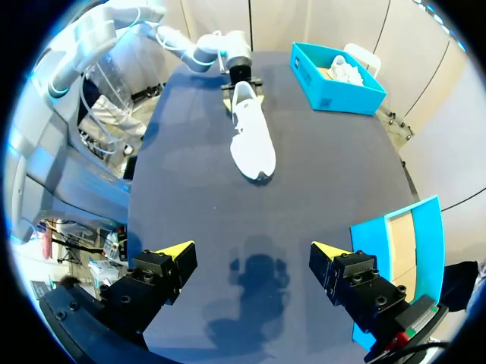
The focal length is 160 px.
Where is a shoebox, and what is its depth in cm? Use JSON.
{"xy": [329, 95], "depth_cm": 42.6}
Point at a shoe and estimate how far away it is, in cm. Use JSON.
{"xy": [252, 149], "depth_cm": 36.1}
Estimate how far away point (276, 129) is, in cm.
46.9
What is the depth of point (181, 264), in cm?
8.1
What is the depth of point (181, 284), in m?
0.08
